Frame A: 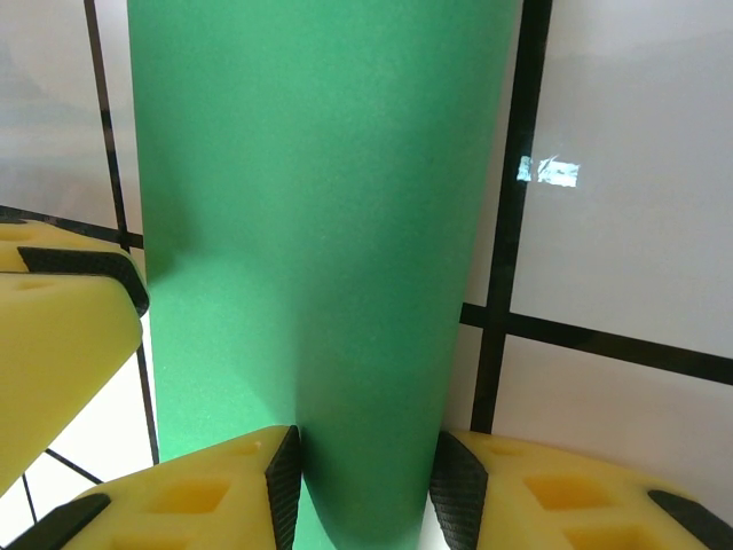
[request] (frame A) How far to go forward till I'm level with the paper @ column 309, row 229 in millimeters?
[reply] 9 mm.
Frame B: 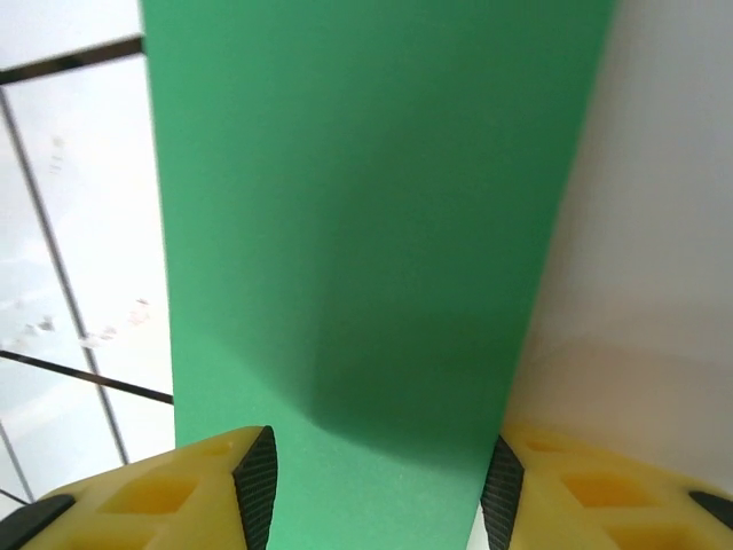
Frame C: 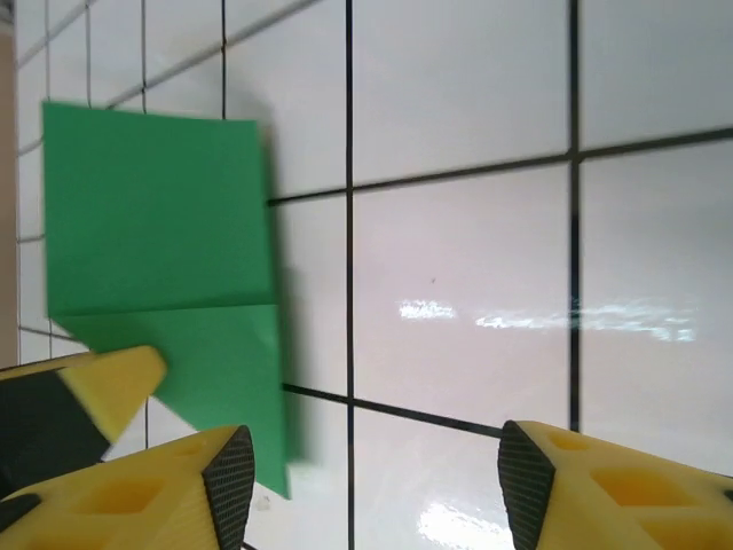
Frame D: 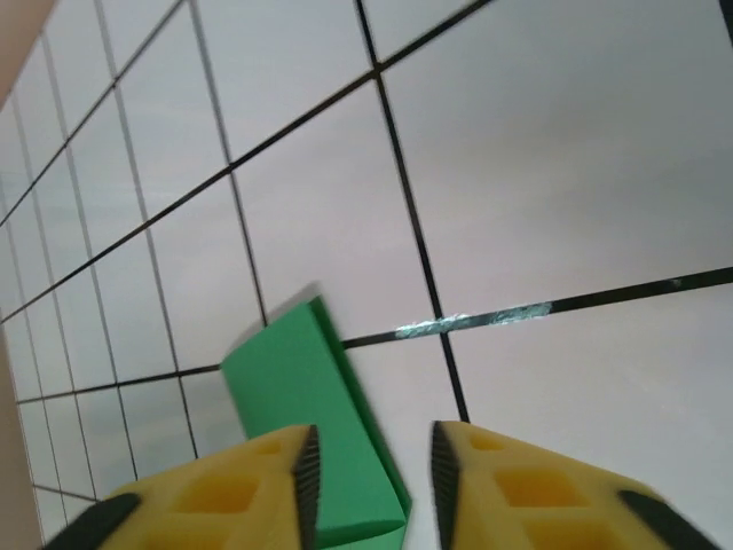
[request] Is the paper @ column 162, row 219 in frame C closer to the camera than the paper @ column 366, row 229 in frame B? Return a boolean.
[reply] False
